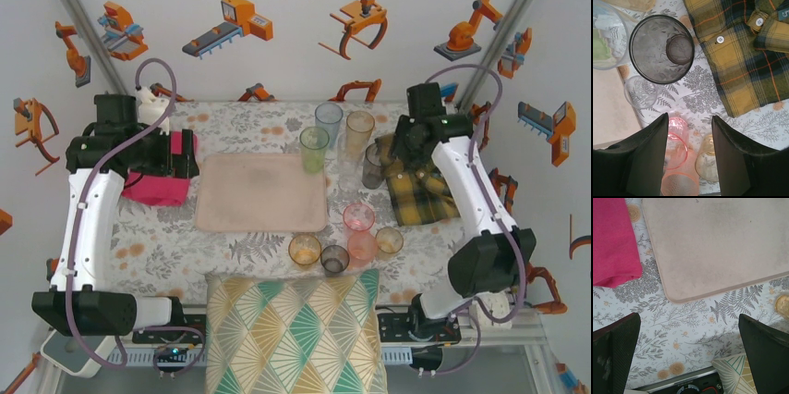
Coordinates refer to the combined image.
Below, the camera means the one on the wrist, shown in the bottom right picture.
1. For this image, determine the depth of the pink cloth at (595, 239).
31.0 centimeters
2. Out of the spot at (629, 240) and the tray at (730, 247), which is closer in?
The spot at (629, 240)
3. In this picture, how far from the camera is the spot at (621, 379)?
10.8 centimeters
4. Would the spot at (744, 221) be farther from the viewpoint than the spot at (628, 339)? Write 1 for yes and 0 for no.
1
5. Give the 3D distance separating the tray at (730, 247) and the spot at (621, 379).
37.3 centimeters
6. Compare the spot at (738, 297) with the spot at (619, 244): which one is closer to the camera?
The spot at (619, 244)
7. distance camera the spot at (619, 377)
10.5 centimeters
